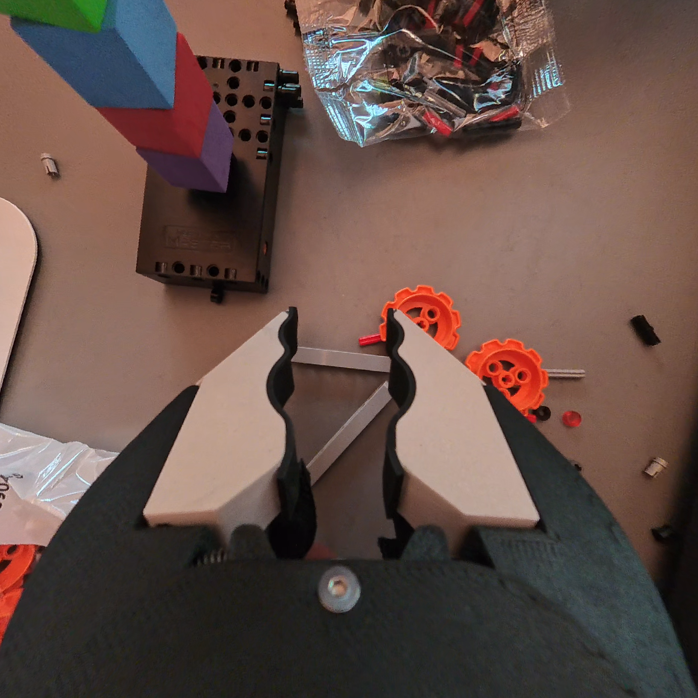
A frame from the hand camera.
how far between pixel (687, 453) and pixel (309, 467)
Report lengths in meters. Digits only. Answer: 0.193
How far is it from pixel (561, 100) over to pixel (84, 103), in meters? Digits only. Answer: 0.251
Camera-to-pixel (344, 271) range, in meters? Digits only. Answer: 0.182
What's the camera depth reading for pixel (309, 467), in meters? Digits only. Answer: 0.174
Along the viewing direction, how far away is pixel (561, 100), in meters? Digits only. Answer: 0.178
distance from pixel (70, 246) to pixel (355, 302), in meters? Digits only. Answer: 0.155
